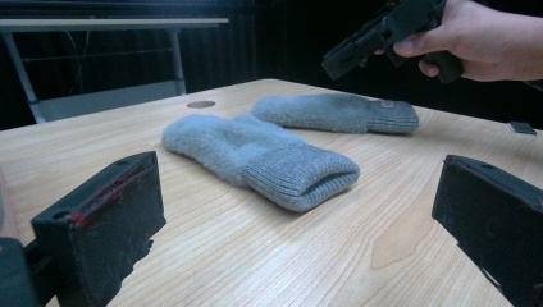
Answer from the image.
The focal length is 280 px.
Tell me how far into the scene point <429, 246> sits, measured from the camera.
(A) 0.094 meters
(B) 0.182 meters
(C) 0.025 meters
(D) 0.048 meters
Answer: B
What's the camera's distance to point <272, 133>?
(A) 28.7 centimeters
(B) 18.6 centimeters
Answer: A
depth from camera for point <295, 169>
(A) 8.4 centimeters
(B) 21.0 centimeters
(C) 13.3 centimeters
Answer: B
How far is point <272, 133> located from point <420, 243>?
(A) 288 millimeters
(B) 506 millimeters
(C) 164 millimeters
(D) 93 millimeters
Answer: C
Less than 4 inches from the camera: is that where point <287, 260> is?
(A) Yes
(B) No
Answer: B
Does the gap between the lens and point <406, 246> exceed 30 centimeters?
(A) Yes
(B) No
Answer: B
